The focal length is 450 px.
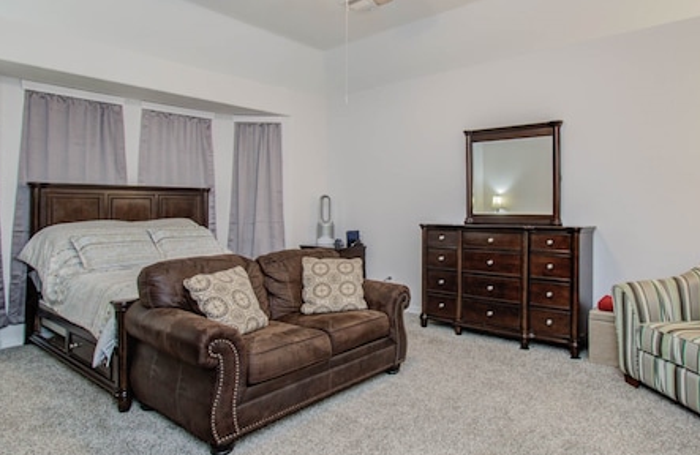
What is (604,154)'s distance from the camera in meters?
3.70

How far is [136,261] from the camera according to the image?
13.6 feet

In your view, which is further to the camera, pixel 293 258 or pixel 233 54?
pixel 233 54

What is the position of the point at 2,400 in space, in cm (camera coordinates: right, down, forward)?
(-217, 108, 329)

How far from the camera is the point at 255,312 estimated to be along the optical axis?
305 centimetres

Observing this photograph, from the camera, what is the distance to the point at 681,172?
3.28 meters

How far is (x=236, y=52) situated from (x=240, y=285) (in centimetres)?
287

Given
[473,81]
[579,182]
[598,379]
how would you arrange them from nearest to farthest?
[598,379]
[579,182]
[473,81]

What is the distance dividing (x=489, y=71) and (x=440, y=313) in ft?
8.21

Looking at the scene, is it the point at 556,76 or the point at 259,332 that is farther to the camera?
the point at 556,76

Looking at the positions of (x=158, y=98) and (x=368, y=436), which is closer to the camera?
(x=368, y=436)

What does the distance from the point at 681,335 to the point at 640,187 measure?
1.47 metres

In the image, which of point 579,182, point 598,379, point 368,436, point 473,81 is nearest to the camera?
point 368,436

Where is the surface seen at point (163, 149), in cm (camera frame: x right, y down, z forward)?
(-196, -86, 516)

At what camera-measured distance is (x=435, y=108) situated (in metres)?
4.93

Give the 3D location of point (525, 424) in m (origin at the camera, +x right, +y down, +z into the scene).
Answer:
(1.01, 1.12, 2.54)

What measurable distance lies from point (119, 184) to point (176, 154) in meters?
0.67

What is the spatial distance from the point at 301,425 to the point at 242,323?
70 centimetres

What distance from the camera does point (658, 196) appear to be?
341cm

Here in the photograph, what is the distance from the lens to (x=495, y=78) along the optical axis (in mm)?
4393

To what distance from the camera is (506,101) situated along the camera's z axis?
433cm

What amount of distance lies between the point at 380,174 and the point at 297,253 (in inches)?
84.8

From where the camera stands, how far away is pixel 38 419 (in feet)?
9.86
